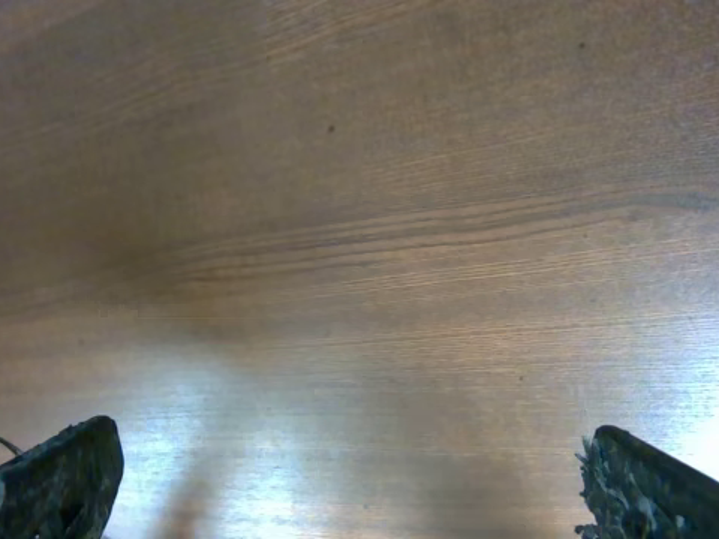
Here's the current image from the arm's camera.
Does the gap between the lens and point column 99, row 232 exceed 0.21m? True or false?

true

